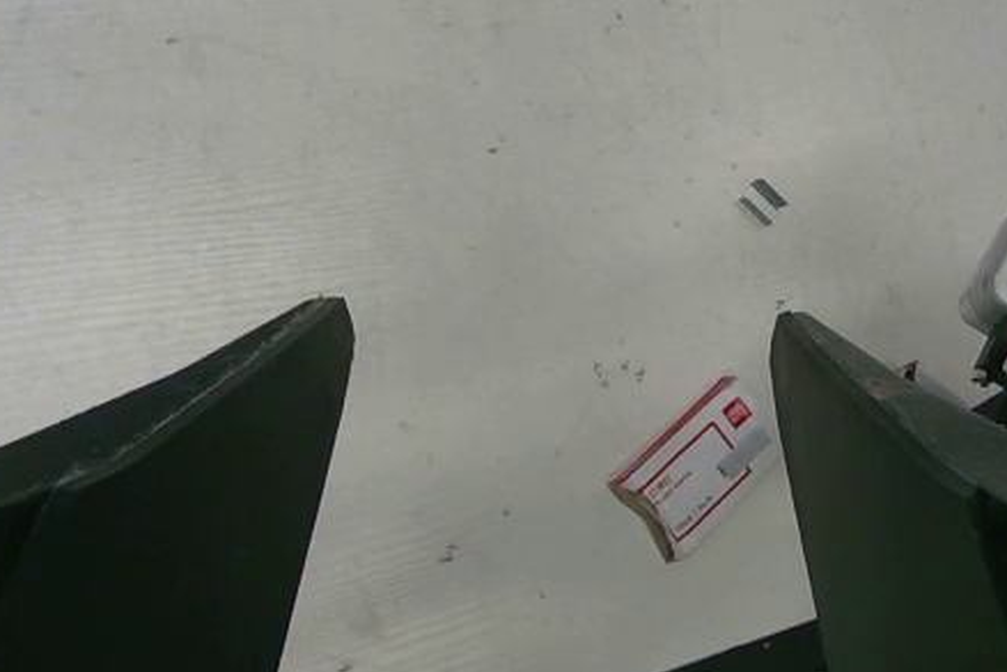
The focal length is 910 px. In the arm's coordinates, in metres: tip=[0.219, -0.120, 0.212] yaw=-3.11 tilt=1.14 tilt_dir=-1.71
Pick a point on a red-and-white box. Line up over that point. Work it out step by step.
Red-and-white box: at (707, 459)
Where the gripper would land: (391, 380)
Offset right in the image ≈ 0.123 m
Offset up in the image ≈ -0.029 m
Image right, in the arm's axes = (cos(yaw), sin(yaw)) = (cos(-3.11), sin(-3.11)) = (-1.000, -0.032)
Image up, in the arm's axes = (-sin(yaw), cos(yaw)) = (0.032, -1.000)
Move = offset right × image right + offset up × image up = 0.123 × (-1.000, -0.032) + (-0.029) × (0.032, -1.000) = (-0.124, 0.025) m
New position = tip + move = (0.219, -0.120) + (-0.124, 0.025) = (0.095, -0.095) m
Length of the move = √((-0.124)² + 0.025²) = 0.126 m
Lined up before the move (within 0.02 m)? 0.126 ≥ 0.02, so no
